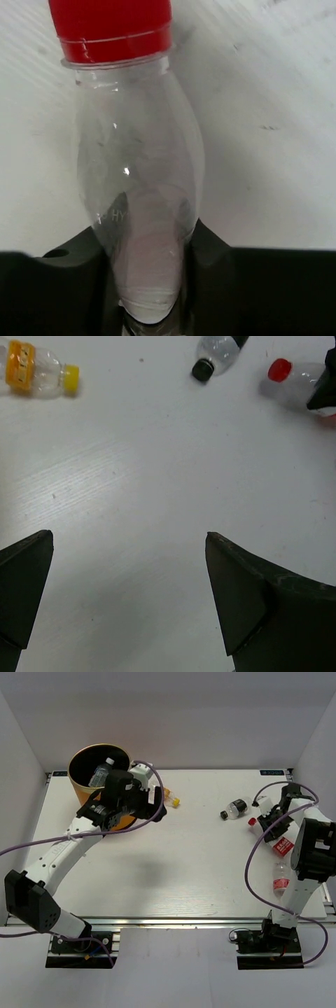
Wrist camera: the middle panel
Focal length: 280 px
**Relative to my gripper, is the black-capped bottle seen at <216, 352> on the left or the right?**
Right.

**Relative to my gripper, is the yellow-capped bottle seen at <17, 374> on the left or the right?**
Left.

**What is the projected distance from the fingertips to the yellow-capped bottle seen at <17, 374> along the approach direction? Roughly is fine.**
263 mm.

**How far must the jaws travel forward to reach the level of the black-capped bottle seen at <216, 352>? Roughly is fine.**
367 mm.

